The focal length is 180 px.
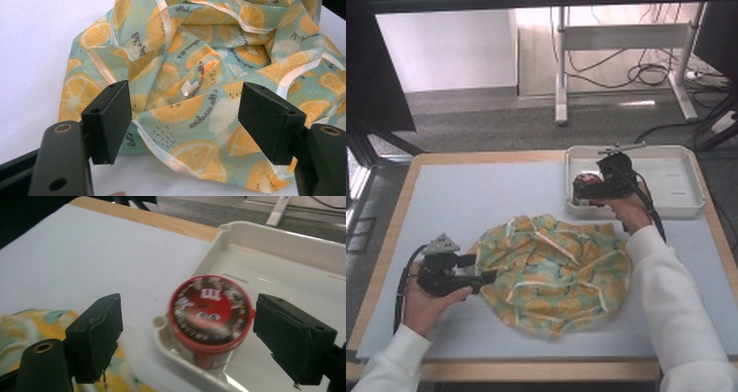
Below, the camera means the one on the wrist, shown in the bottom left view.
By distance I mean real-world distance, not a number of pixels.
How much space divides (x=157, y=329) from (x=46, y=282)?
0.752 ft

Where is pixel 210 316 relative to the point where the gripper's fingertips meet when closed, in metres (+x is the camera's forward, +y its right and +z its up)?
(0.018, 0.019, -0.008)

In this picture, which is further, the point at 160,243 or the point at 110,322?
the point at 160,243

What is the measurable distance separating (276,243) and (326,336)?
0.698 feet

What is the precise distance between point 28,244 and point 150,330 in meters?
0.33

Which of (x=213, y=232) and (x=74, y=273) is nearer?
(x=74, y=273)

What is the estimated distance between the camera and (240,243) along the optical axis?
0.867 feet

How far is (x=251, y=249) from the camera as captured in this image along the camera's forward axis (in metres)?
0.26

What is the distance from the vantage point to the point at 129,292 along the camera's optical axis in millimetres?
253

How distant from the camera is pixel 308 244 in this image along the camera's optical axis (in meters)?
0.22

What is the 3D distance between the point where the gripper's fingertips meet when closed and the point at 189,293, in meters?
0.03

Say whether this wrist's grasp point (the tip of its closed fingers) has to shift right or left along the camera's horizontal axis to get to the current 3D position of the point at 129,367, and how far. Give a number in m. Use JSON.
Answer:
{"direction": "left", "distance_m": 0.055}

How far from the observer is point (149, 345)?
0.678 feet

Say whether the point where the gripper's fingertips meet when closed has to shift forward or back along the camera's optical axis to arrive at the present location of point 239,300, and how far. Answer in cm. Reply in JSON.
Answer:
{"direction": "forward", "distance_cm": 2.2}

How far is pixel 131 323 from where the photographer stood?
225 mm

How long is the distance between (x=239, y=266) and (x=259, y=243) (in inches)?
1.76

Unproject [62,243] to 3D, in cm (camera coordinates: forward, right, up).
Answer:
(34.0, -21.2, 9.9)

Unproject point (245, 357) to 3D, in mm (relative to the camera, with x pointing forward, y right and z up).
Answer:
(184, 77, -66)

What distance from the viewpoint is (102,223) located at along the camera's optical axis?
357mm

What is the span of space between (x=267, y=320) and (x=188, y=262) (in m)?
0.20

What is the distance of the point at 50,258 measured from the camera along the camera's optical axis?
0.32 m

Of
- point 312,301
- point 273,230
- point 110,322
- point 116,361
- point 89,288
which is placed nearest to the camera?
point 110,322

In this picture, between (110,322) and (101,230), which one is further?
(101,230)

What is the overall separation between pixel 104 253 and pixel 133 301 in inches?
4.72

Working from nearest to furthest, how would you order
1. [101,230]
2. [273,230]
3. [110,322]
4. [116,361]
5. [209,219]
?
[110,322], [116,361], [273,230], [101,230], [209,219]

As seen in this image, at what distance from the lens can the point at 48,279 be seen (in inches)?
11.43

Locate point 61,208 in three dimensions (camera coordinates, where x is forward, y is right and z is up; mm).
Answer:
(413, -260, 201)
